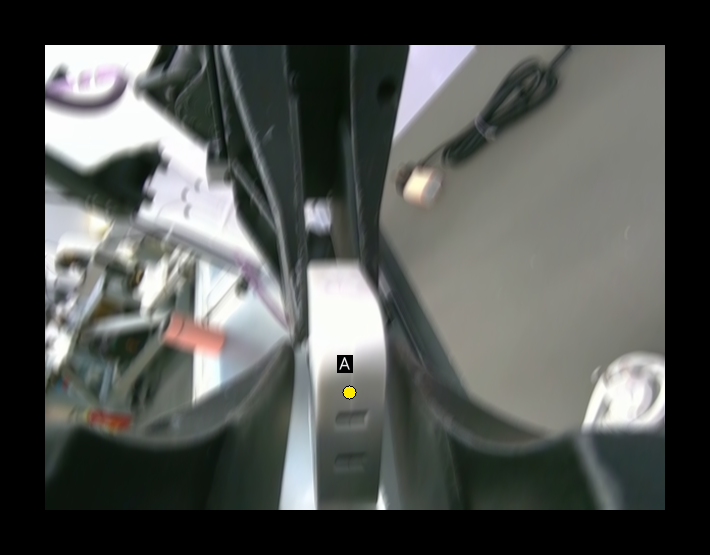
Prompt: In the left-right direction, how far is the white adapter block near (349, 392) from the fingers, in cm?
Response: For the white adapter block near (349, 392): 0.3 cm to the right.

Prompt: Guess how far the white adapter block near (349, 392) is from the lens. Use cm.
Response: I'd say 9.2 cm.

